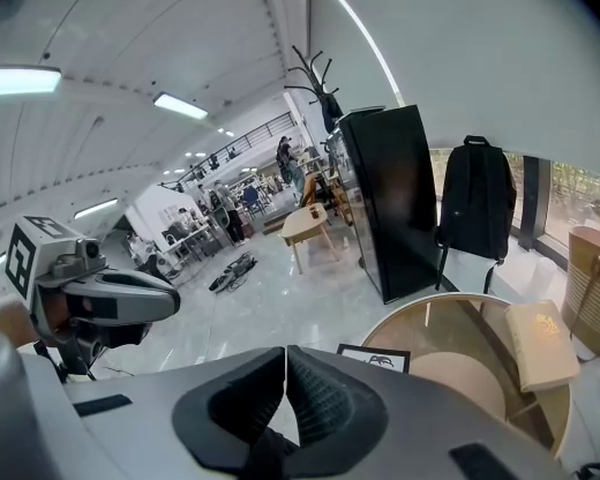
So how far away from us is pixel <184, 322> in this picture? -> 1.95 m
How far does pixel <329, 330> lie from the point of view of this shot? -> 1.09 m
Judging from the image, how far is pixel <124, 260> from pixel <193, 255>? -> 1.93 m
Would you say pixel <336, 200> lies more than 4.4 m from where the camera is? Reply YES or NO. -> NO
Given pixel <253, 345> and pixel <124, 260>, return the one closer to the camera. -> Pixel <253, 345>
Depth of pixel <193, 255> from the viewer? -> 4.62 m
